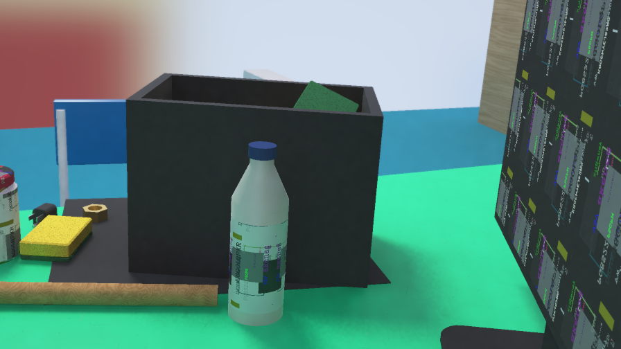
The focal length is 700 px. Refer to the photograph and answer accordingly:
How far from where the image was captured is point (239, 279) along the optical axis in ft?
2.484

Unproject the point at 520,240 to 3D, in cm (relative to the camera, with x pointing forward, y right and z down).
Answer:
(77.0, 23.2, 7.3)

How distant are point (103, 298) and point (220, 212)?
16.8 cm

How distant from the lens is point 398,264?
0.952m

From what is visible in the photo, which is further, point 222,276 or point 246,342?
point 222,276

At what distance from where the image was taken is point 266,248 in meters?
0.743

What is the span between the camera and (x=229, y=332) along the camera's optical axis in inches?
29.64

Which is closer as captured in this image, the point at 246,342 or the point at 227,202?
the point at 246,342

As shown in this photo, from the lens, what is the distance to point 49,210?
99.0 centimetres

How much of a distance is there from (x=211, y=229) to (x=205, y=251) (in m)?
0.031

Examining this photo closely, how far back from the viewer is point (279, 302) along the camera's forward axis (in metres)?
0.777

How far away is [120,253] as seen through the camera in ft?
3.038

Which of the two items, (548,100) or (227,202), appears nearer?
(548,100)

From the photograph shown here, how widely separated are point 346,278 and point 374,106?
0.218 meters

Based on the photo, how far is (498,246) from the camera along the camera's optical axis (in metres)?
1.034

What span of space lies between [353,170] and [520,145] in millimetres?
195

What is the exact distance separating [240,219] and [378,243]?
333mm

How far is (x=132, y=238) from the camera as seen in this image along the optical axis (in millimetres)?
859

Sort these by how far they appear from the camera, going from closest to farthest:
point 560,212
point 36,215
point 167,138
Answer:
point 560,212 → point 167,138 → point 36,215

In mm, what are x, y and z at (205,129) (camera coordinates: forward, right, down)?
(816, -123, -52)

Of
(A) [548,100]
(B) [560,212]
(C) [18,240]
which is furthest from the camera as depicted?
(C) [18,240]

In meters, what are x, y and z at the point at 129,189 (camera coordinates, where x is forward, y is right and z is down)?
(0.840, -0.219, 0.018)

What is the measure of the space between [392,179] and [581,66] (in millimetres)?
729
